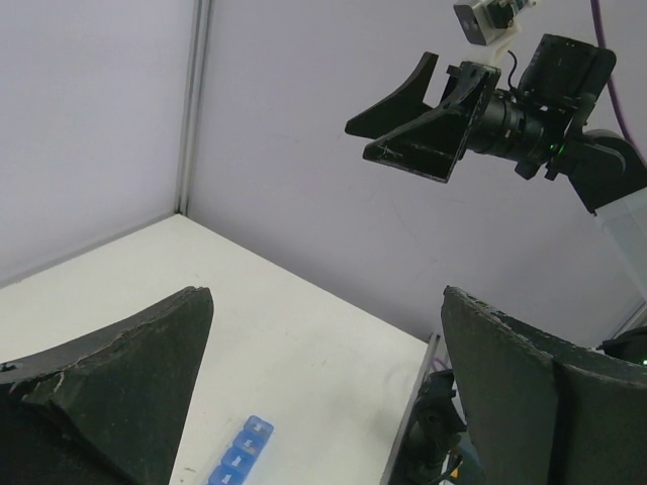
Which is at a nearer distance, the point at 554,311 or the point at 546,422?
the point at 546,422

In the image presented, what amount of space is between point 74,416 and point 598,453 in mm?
89

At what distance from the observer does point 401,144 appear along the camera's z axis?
13.82 inches

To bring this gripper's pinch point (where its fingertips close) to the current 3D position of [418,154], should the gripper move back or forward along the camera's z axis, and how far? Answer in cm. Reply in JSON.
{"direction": "forward", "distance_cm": 20.3}

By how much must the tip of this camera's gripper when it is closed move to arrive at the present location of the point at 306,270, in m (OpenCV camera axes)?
(-0.043, 0.041, 0.837)

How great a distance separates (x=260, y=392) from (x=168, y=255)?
400mm

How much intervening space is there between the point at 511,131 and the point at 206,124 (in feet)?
2.462

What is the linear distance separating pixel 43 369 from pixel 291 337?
2.354ft

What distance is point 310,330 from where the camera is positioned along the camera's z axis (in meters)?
0.800

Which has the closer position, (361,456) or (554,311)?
(361,456)

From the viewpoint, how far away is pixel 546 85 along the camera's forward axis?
0.374m

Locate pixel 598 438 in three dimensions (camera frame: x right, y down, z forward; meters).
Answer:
(0.043, 0.030, 0.061)

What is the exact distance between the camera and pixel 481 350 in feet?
0.354

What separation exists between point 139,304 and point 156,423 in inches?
27.57

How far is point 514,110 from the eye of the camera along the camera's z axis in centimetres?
38.4

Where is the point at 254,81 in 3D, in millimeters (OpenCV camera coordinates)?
(-152, -359, 858)

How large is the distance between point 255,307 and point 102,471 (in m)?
0.742

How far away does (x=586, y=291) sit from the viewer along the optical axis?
0.745 m

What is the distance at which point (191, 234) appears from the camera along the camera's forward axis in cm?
96.5

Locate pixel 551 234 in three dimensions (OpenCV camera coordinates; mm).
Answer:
(425, -22, 734)

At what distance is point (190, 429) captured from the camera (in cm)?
56.4

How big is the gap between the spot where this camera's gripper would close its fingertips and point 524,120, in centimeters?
33.9

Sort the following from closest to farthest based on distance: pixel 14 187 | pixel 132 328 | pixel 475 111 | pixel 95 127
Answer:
pixel 132 328, pixel 475 111, pixel 14 187, pixel 95 127

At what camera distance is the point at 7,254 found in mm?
693

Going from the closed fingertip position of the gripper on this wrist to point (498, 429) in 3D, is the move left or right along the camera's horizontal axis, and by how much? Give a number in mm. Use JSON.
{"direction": "right", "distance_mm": 43}

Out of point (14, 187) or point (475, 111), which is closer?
point (475, 111)

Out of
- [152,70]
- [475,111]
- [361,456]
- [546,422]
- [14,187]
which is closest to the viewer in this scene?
[546,422]
